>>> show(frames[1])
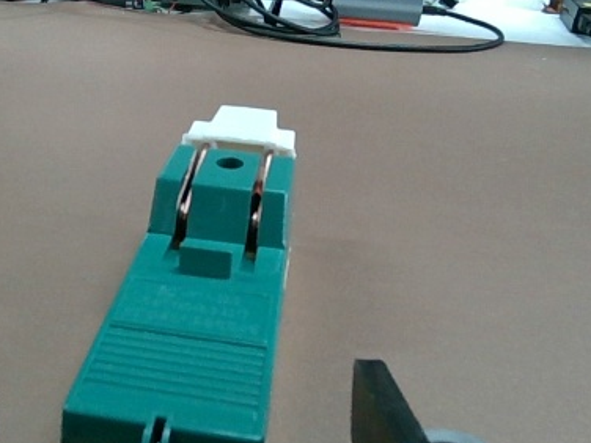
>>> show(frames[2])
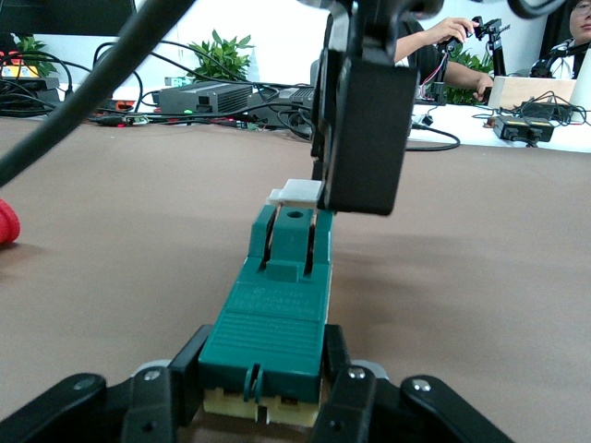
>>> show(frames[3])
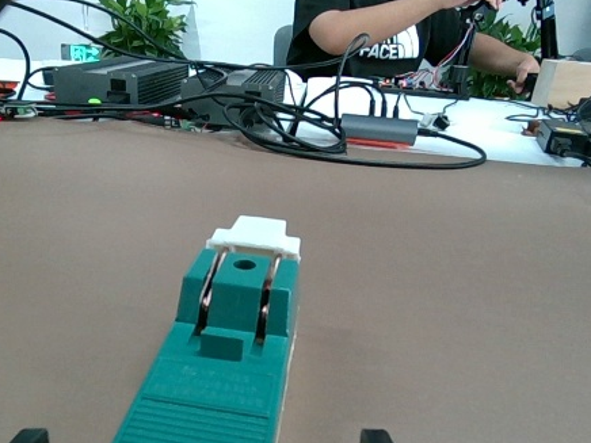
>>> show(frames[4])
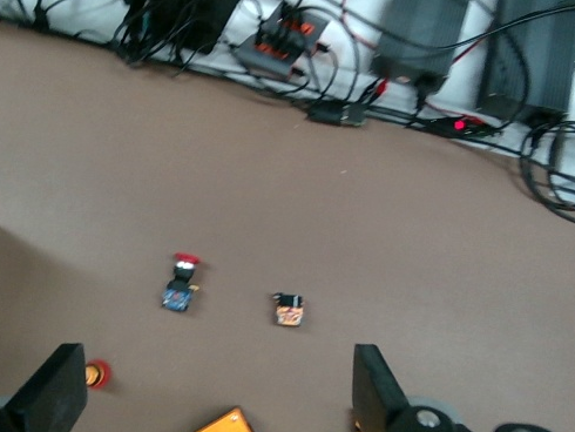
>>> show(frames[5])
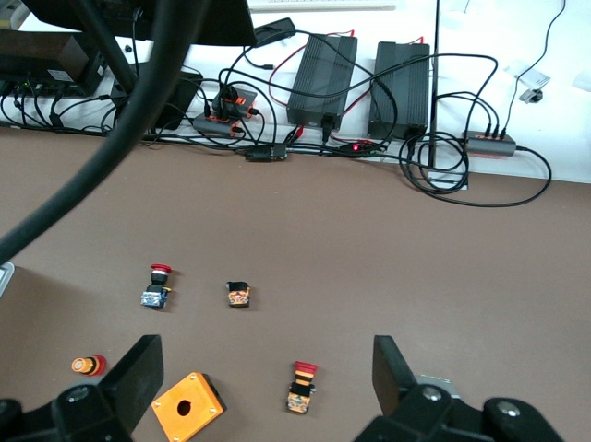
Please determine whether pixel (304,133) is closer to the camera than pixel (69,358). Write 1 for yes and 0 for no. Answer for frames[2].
0

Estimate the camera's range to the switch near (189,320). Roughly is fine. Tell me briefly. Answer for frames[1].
The camera depth at the switch near (189,320) is 15 cm.

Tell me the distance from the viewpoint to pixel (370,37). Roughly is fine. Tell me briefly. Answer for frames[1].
From the lens, pixel (370,37) is about 58 cm away.

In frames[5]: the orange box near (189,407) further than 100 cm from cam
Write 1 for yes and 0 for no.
0

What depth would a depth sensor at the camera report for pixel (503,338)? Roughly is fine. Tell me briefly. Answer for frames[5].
Pixel (503,338) appears at a camera distance of 60 cm.

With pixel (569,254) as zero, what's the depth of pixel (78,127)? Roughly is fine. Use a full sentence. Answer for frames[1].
The depth of pixel (78,127) exceeds that of pixel (569,254) by 6 cm.

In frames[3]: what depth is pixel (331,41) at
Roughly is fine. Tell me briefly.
The distance from the camera to pixel (331,41) is 130 cm.

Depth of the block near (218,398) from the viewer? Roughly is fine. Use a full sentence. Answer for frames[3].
Relative to the camera, the block near (218,398) sits at a depth of 15 cm.

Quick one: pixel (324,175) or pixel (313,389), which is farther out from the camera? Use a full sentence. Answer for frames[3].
Between pixel (313,389) and pixel (324,175), the more distant from the lens is pixel (324,175).

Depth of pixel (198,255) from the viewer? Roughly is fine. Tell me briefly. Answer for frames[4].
The camera depth at pixel (198,255) is 67 cm.

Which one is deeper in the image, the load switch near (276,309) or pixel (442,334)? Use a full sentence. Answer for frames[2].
Out of pixel (442,334) and the load switch near (276,309), the one further from the camera is pixel (442,334).

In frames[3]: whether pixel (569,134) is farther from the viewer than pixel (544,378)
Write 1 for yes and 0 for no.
1

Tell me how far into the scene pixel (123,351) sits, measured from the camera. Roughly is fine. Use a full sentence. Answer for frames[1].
Relative to the camera, pixel (123,351) sits at a depth of 14 cm.

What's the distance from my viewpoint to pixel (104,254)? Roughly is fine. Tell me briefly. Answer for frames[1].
The camera sees pixel (104,254) at a depth of 22 cm.

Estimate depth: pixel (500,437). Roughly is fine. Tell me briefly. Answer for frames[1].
The camera is separated from pixel (500,437) by 17 cm.

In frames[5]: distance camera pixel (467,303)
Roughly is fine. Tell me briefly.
The image puts pixel (467,303) at a depth of 63 cm.

